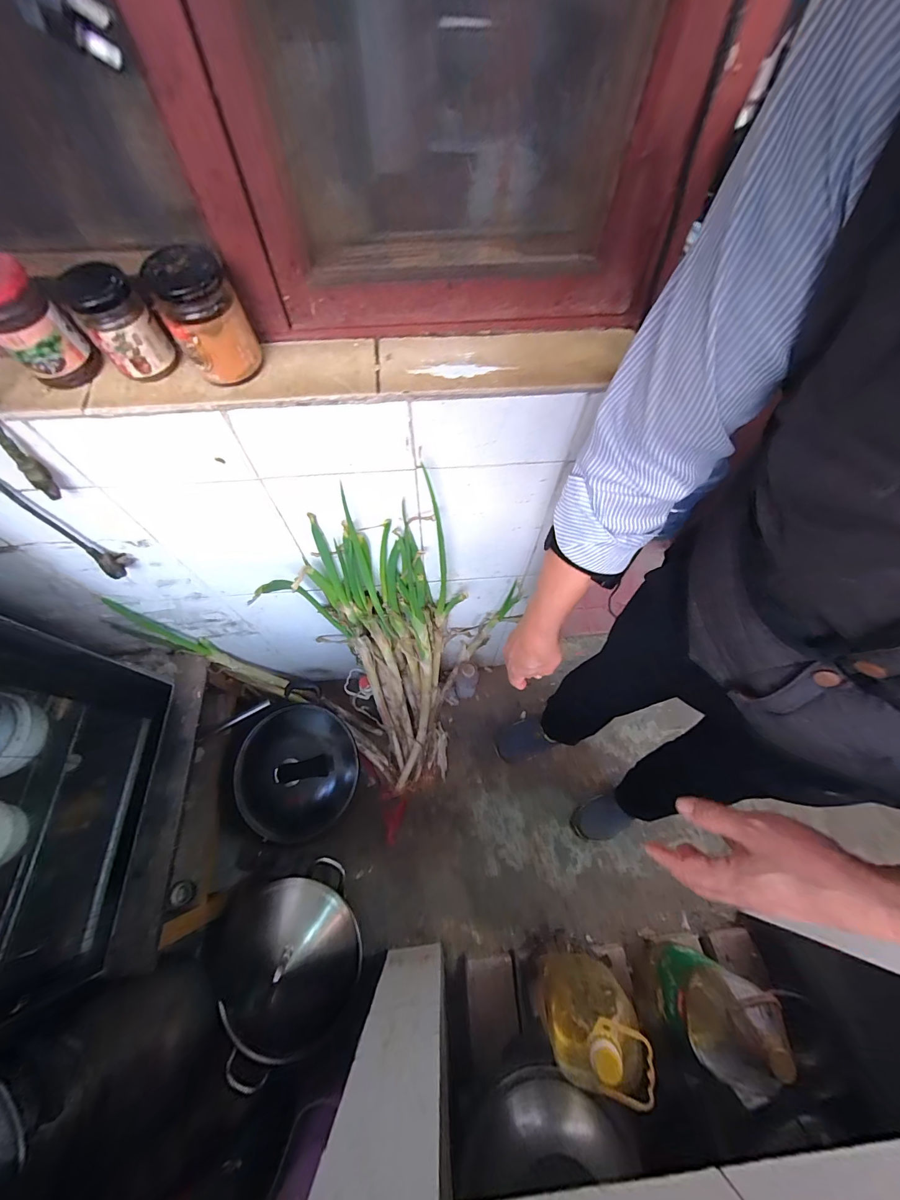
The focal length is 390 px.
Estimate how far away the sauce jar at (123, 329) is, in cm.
38.4
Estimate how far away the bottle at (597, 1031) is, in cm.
75.0
